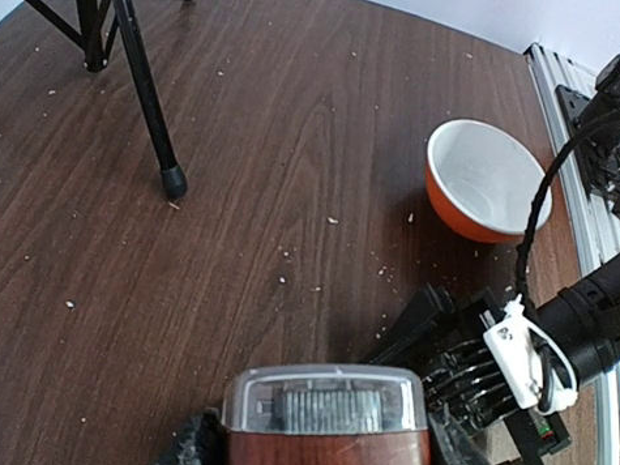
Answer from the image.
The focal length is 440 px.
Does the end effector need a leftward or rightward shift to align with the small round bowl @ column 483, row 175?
right
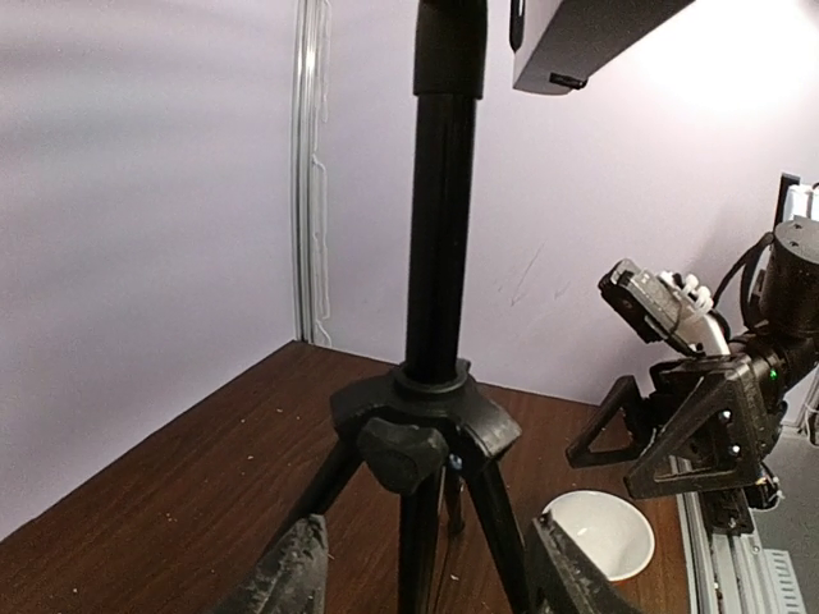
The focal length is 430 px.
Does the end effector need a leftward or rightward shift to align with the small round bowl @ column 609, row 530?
right
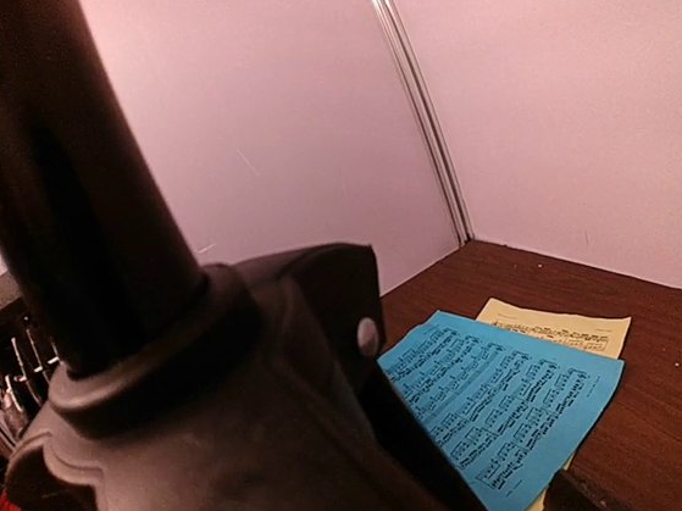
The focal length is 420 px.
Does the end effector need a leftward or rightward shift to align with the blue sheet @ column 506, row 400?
right
